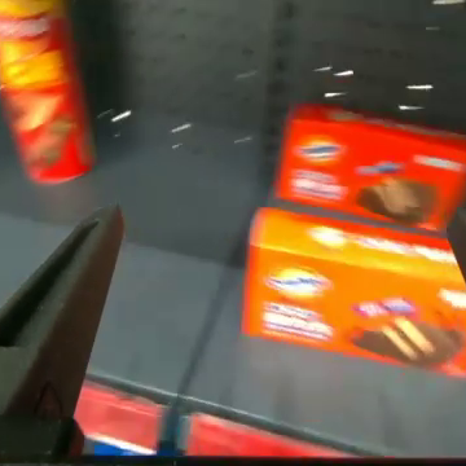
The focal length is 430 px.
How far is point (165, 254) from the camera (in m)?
0.398
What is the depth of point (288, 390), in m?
0.309
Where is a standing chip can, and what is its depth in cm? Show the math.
Pixel: (40, 96)
Edges: (0, 96), (75, 72)
Apparent span = sqrt((75 - 0)^2 + (96 - 72)^2) = 79 px
Real span ≈ 7.4 cm
Distance = focal length * real span / apparent span = 430 * 7.4 / 79 = 40.3 cm
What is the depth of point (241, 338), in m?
0.338
